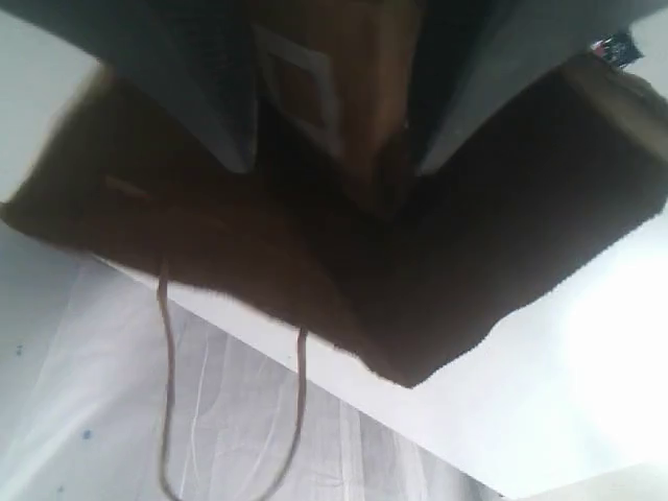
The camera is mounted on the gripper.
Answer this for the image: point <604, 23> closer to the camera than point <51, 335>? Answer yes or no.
yes
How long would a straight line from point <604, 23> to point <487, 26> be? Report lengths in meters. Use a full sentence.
In the real scene, point <604, 23> and point <487, 26> are separated by 0.013 metres, point to point.
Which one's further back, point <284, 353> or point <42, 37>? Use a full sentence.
Out of point <284, 353> and point <42, 37>, the one further from the camera is point <284, 353>.
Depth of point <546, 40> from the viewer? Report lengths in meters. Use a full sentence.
The distance between the lens and point <546, 40> is 0.065 metres.
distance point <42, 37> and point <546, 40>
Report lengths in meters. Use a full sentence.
The vector from point <42, 37> to point <546, 40> has a length of 0.438 metres.
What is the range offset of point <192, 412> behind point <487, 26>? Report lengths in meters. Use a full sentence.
From the viewpoint, point <192, 412> is farther than point <487, 26> by approximately 0.631 metres.
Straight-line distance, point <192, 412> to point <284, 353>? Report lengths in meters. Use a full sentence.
A straight line from point <192, 412> to point <284, 353> would be 0.150 metres long.
